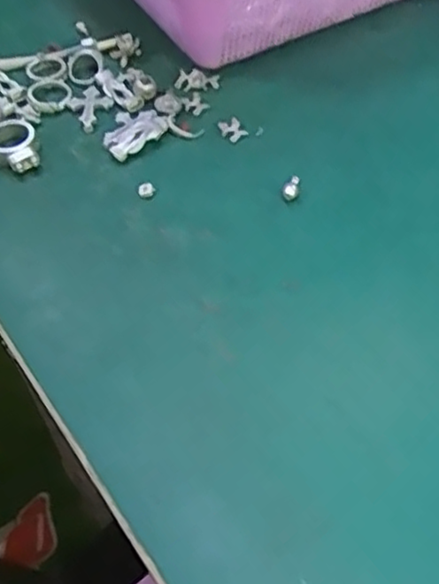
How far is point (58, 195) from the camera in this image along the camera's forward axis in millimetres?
329

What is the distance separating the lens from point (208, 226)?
0.32 metres

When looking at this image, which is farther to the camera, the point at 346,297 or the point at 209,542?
the point at 346,297

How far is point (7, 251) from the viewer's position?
313 millimetres

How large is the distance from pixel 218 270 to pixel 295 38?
177mm

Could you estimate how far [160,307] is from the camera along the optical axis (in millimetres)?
292

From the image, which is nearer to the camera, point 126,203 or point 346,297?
point 346,297

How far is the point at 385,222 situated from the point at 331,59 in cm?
13.2

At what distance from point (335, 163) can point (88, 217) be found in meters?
0.12

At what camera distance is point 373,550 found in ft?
0.76

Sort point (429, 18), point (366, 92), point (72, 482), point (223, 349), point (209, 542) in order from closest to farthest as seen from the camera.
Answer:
1. point (209, 542)
2. point (223, 349)
3. point (366, 92)
4. point (429, 18)
5. point (72, 482)

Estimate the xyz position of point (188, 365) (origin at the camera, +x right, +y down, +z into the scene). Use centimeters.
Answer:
(-1.2, 2.9, 27.0)

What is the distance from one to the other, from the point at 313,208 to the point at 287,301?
5.6cm

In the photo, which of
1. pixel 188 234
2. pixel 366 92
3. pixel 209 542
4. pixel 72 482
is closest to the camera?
pixel 209 542

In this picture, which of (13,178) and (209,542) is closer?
(209,542)

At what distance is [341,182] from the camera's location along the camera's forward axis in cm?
32.6

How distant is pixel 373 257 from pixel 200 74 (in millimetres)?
156

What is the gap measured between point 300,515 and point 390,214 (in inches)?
5.70

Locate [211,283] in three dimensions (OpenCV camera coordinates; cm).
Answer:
(-0.4, -0.4, 29.8)

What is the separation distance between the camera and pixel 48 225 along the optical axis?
0.32 meters

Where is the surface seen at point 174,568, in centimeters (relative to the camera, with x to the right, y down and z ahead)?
(-1.4, 8.9, 22.6)

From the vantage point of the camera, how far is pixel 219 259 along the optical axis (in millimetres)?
305

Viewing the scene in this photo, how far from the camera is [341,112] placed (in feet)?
1.16
